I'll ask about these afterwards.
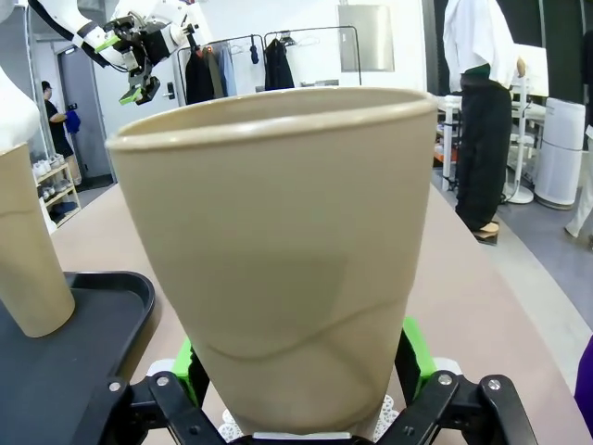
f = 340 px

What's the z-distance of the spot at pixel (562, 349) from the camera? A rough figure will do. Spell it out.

one hundred four centimetres

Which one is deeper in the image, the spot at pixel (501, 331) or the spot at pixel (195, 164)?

the spot at pixel (501, 331)

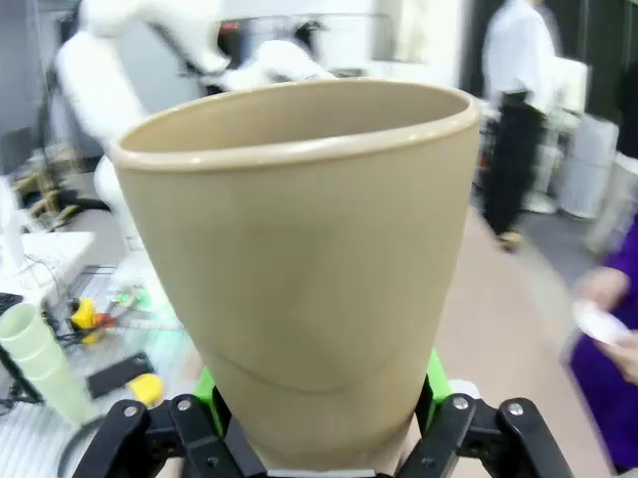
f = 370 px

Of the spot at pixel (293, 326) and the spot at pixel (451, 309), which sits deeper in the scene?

the spot at pixel (451, 309)

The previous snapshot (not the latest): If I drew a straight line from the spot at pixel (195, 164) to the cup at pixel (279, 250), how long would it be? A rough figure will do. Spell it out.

two centimetres

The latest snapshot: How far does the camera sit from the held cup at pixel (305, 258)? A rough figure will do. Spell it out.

six centimetres

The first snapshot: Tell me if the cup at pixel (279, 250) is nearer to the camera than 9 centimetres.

yes

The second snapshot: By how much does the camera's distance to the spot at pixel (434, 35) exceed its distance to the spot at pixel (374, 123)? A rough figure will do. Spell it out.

three hundred thirty-eight centimetres

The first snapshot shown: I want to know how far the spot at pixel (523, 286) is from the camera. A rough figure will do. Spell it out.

one hundred forty-four centimetres

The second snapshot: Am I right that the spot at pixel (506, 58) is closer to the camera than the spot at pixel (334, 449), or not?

no

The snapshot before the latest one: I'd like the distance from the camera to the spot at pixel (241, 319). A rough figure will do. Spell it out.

seven centimetres

